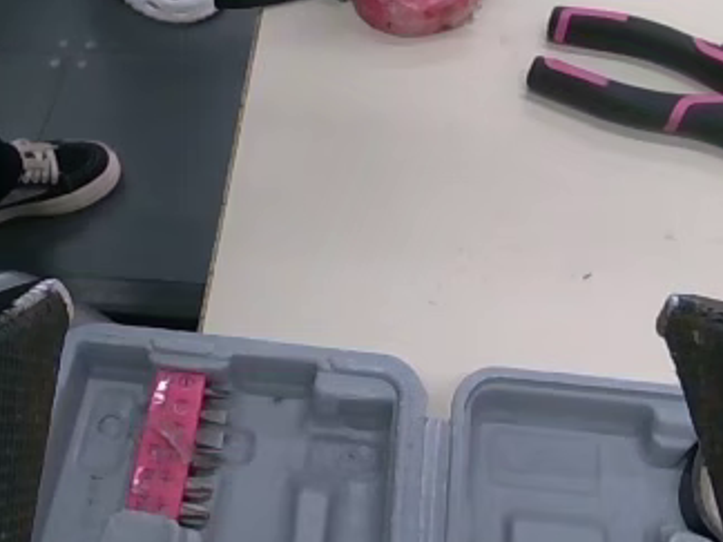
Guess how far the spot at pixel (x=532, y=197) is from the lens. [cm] 33.4
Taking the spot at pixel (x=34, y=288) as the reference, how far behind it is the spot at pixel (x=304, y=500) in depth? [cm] 17.0
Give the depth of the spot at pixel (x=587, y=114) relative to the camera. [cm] 35.6
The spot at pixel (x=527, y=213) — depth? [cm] 33.0
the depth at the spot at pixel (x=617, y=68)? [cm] 36.7
